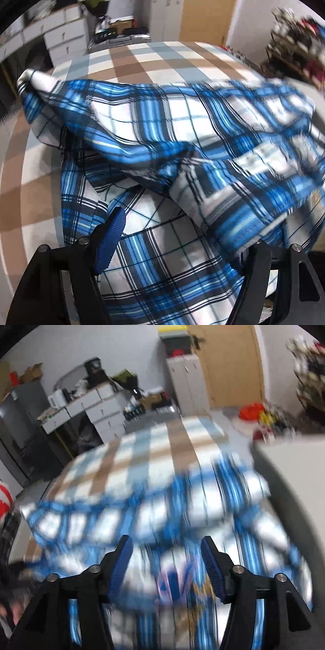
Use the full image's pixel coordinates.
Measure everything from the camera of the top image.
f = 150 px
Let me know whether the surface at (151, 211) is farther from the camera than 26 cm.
No.
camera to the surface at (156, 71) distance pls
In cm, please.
27.8 cm.
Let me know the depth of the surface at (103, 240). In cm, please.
7.1 cm.
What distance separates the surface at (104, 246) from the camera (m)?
0.070 m.
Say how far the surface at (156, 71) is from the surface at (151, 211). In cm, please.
27.2 cm.
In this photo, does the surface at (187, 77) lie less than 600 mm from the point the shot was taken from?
Yes.
